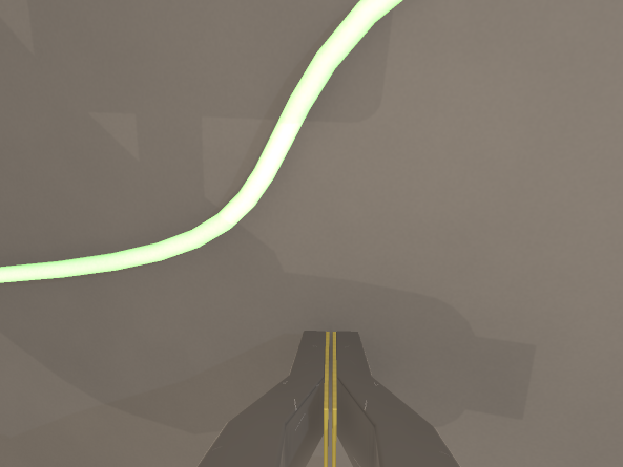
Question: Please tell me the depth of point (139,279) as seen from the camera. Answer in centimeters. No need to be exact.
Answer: 12 cm.

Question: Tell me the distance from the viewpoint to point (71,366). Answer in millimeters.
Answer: 135 mm.

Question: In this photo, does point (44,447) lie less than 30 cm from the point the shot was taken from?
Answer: Yes.

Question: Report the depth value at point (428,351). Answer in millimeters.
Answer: 99 mm.

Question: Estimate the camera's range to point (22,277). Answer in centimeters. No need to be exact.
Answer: 12 cm.

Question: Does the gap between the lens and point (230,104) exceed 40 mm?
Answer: Yes.

